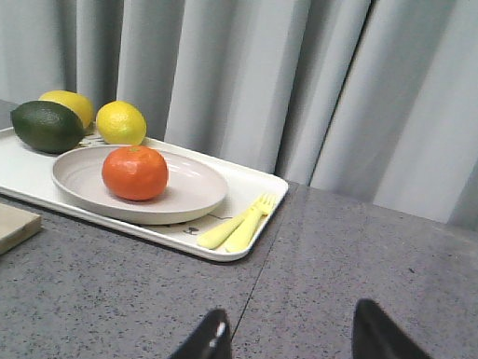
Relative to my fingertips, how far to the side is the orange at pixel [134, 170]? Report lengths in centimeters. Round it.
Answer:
17 centimeters to the left, roughly.
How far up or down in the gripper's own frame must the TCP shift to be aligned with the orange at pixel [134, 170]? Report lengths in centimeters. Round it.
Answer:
Shift 6 centimeters down.
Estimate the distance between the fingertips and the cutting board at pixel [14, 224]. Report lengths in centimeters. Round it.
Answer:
Around 40 centimeters, I'd say.
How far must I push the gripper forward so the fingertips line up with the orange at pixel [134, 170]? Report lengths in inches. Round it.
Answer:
About 16 inches along the axis.
